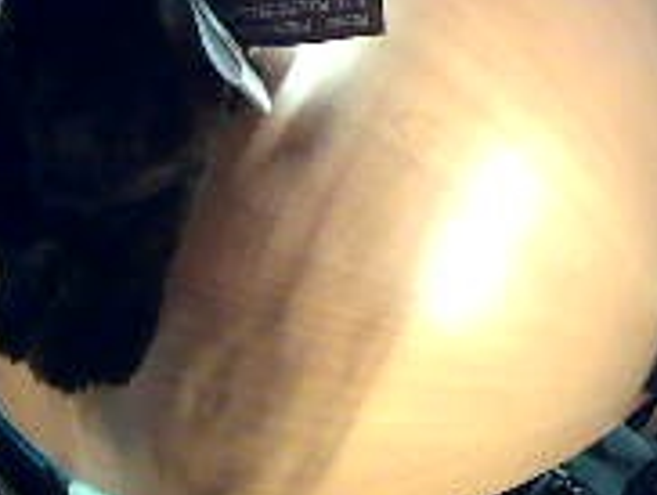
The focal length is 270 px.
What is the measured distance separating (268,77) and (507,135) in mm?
133

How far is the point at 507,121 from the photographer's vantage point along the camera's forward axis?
12.7 centimetres

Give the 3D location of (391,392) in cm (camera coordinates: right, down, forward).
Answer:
(3.5, 9.3, 15.8)

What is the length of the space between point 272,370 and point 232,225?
0.07 m

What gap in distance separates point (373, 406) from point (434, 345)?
5.7cm

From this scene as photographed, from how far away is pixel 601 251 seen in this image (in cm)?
17.6

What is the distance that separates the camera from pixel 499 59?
0.382 ft

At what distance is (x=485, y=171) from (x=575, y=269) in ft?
0.48

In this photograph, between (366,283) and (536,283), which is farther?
(536,283)

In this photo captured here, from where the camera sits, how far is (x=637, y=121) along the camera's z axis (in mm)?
148

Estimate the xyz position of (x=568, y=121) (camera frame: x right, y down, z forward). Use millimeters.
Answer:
(169, -98, 134)

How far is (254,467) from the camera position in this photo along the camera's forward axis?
15.4 centimetres

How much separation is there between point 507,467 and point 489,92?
1.401ft

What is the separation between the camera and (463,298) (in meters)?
0.15

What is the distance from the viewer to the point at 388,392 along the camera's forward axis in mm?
158

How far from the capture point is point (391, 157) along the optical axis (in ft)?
0.40

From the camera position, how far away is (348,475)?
0.566 feet

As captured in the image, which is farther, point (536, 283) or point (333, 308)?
point (536, 283)

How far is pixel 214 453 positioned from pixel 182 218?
14.2 centimetres

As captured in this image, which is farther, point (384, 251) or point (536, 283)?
point (536, 283)

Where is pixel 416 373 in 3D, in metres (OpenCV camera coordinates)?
(0.053, 0.083, 0.159)
